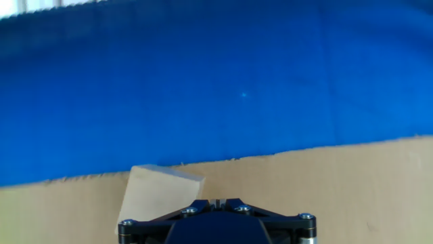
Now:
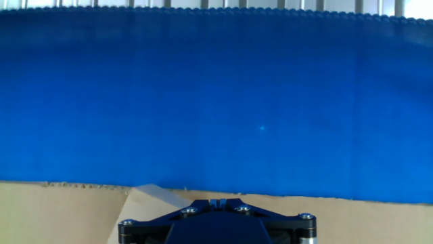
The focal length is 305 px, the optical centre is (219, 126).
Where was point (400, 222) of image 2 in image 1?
[384, 159]
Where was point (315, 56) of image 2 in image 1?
[283, 18]
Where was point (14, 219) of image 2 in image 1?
[22, 221]
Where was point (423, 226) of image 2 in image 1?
[405, 159]
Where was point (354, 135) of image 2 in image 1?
[330, 87]
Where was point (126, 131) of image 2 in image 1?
[116, 119]
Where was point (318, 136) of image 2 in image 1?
[297, 93]
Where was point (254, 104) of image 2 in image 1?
[232, 73]
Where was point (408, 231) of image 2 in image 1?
[392, 166]
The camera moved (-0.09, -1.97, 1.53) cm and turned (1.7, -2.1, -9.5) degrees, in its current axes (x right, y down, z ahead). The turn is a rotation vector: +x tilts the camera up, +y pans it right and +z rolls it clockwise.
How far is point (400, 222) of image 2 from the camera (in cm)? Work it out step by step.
In image 1: (384, 159)
Lens distortion: small
Without the rotation = (384, 159) rotated by (-1.7, 2.1, 9.5) degrees = (391, 197)
Disparity in y = 197 - 222 = -25 px
Pixels from centre = 197 - 126 = 71 px
Depth = (focal length * move down - pixels from centre * move ahead) / disparity = (305 * (-1.97) - 71 * 1.53) / (-25) = (-600.85 - 108.63) / (-25) = -709.48 / (-25) = 28.4 cm
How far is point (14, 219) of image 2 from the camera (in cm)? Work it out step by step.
In image 1: (22, 221)
Lens distortion: small
Without the rotation = (22, 221) rotated by (-1.7, 2.1, 9.5) degrees = (23, 196)
Disparity in y = 196 - 219 = -23 px
Pixels from centre = 196 - 126 = 70 px
Depth = (focal length * move down - pixels from centre * move ahead) / disparity = (305 * (-1.97) - 70 * 1.53) / (-23) = (-600.85 - 107.1) / (-23) = -707.95 / (-23) = 30.8 cm
